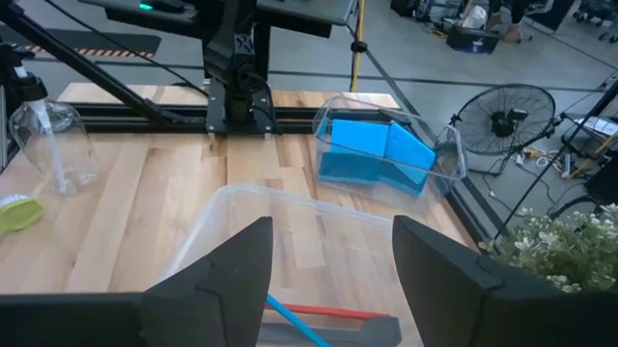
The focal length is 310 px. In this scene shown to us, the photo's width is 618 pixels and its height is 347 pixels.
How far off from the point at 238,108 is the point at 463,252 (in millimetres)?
565

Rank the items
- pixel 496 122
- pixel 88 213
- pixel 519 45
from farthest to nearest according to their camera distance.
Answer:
pixel 519 45, pixel 496 122, pixel 88 213

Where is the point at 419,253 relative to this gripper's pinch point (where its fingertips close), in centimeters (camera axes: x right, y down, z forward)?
(2.1, 0.3, -2.4)

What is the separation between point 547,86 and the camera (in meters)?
3.396

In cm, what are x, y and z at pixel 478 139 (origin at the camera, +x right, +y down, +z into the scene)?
(110.2, -23.3, 198.4)

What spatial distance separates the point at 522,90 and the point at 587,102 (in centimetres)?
209.6

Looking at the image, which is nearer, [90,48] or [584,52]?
[90,48]

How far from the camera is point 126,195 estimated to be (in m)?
0.475

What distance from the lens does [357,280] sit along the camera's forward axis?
1.387 feet

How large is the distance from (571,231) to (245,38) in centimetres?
50.5

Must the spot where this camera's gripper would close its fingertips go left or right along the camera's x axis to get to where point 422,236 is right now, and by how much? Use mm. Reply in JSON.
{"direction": "right", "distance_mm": 21}

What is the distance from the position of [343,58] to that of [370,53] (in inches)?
15.11

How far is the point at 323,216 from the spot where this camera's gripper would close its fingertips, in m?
0.219

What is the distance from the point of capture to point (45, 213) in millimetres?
432

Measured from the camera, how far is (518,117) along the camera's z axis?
71.24 inches

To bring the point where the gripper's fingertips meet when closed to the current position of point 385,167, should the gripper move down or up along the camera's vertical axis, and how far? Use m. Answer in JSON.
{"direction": "up", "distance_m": 0.033}

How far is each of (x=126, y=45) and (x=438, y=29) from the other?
4.003 m

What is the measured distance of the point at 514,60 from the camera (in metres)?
3.907

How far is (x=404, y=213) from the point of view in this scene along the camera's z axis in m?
0.528

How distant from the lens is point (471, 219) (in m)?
0.518

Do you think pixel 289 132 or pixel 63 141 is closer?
pixel 63 141

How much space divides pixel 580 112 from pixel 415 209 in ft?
11.049

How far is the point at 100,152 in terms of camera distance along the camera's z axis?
0.534 m

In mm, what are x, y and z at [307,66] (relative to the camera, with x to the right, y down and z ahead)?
(12, -1046, 2970)

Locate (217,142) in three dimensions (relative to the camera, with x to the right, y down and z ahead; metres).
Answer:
(-0.170, -0.064, 0.598)

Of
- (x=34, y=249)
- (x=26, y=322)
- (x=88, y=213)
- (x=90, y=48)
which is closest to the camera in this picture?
(x=26, y=322)

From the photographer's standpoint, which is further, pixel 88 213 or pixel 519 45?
pixel 519 45
